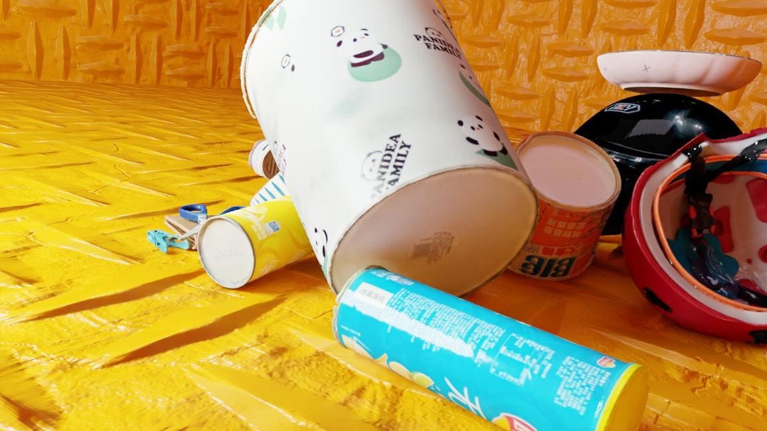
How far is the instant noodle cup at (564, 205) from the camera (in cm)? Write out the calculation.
Opposite edges: (558, 130), (558, 280)
Real span ≈ 17.1 cm
Span in the image = 280 − 130 = 150 px
Focal length ≈ 610 px
Distance from the camera = focal length × real span ÷ span in the image = 610 × 17.1 ÷ 150 = 69.5 cm
